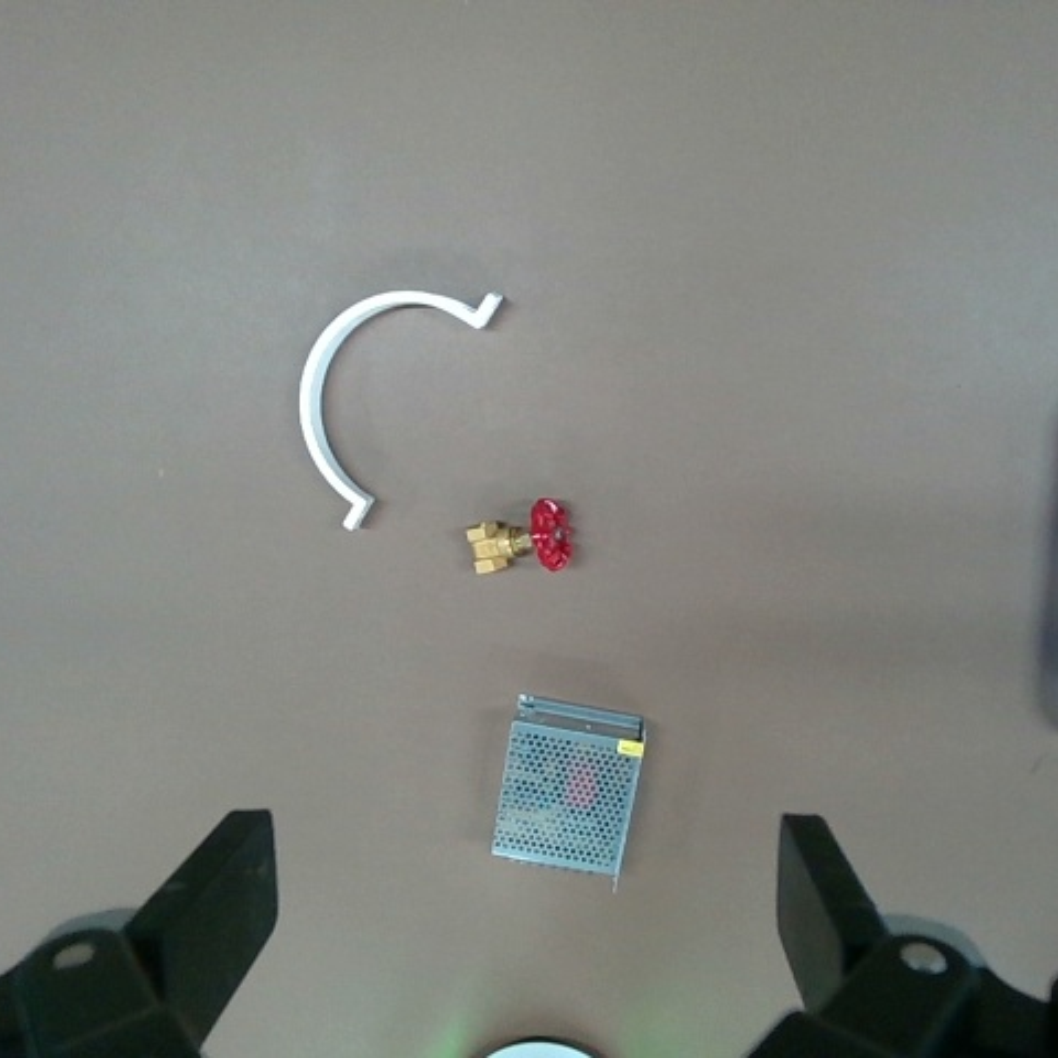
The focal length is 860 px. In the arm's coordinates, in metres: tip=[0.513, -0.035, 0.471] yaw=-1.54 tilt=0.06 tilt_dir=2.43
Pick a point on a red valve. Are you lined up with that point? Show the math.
Red valve: pixel (552, 530)
Spot straight below the gripper: (593, 536)
Gap right in the picture ≈ -0.027 m
Gap up in the picture ≈ 0.011 m
Picture right, in the arm's axes = (cos(yaw), sin(yaw)) = (cos(-1.54), sin(-1.54)) = (0.031, -1.000)
Picture up, in the arm's axes = (-sin(yaw), cos(yaw)) = (1.000, 0.031)
Move = gap right × picture right + gap up × picture up = -0.027 × (0.031, -1.000) + 0.011 × (1.000, 0.031) = (0.010, 0.027) m
New position = tip + move = (0.513, -0.035) + (0.010, 0.027) = (0.523, -0.008) m
Length of the move = √(0.010² + 0.027²) = 0.029 m
Lined up (within 0.02 m)? 0.029 ≥ 0.02, so no
